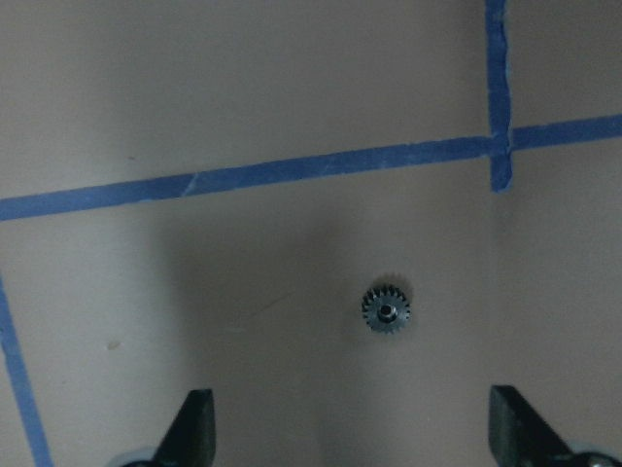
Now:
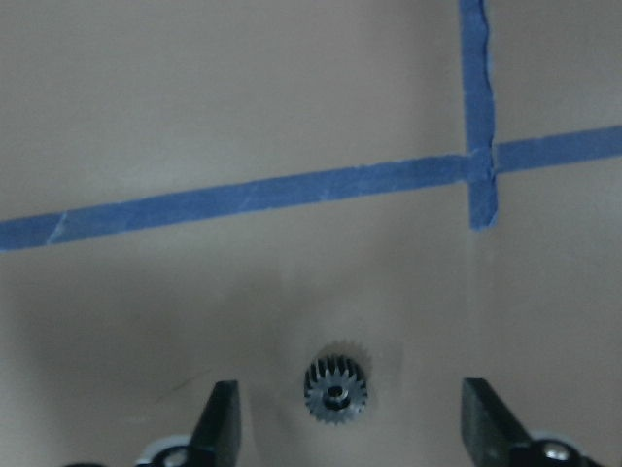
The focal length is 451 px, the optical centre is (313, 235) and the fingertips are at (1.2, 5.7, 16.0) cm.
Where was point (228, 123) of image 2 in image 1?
[316, 110]
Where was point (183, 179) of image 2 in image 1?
[281, 150]
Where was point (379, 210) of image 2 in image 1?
[422, 176]
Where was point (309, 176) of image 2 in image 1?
[372, 150]
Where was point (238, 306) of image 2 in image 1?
[315, 246]
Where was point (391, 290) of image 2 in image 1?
[429, 237]
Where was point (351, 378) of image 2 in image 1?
[398, 299]
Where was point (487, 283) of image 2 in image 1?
[503, 234]
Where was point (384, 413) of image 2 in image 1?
[422, 329]
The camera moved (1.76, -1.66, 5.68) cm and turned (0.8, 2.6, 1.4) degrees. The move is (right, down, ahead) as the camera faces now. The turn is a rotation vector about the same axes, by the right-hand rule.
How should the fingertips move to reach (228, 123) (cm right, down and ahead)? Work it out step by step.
Match in image 1: (316, 110)
Lens distortion: small
Corrected for the turn = (316, 110) rotated by (-0.8, -2.6, -1.4) degrees = (293, 117)
Parallax in x = 293 − 228 = 65 px
Pixels from centre = 293 − 313 = -20 px
Depth = (focal length × move right − pixels from centre × move ahead) ÷ parallax = (451 × 1.76 − (-20) × 5.68) ÷ 65 = (793.76 − (-113.6)) ÷ 65 = 907.36 ÷ 65 = 14.0 cm
Right of the camera = (x − centre x) × depth ÷ focal length = (228 − 313) × 14.0 ÷ 451 = -2.6 cm
Down from the camera = (y − centre y) × depth ÷ focal length = (123 − 235) × 14.0 ÷ 451 = -3.5 cm
From the fingertips = (right, down, depth) − fingertips = (-2.6, -3.5, 14.0) − (1.2, 5.7, 16.0) = (-3.8, -9.2, -2.0) cm
If I closed now, would that point be between the fingertips? no
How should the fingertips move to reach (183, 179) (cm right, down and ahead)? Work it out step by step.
Match in image 1: (281, 150)
Lens distortion: small
Corrected for the turn = (281, 150) rotated by (-0.8, -2.6, -1.4) degrees = (258, 157)
Parallax in x = 258 − 183 = 75 px
Pixels from centre = 258 − 313 = -55 px
Depth = (focal length × move right − pixels from centre × move ahead) ÷ parallax = (451 × 1.76 − (-55) × 5.68) ÷ 75 = (793.76 − (-312.4)) ÷ 75 = 1106.16 ÷ 75 = 14.7 cm
Right of the camera = (x − centre x) × depth ÷ focal length = (183 − 313) × 14.7 ÷ 451 = -4.2 cm
Down from the camera = (y − centre y) × depth ÷ focal length = (179 − 235) × 14.7 ÷ 451 = -1.8 cm
From the fingertips = (right, down, depth) − fingertips = (-4.2, -1.8, 14.7) − (1.2, 5.7, 16.0) = (-5.4, -7.5, -1.3) cm
If I closed now, would that point be between the fingertips? no
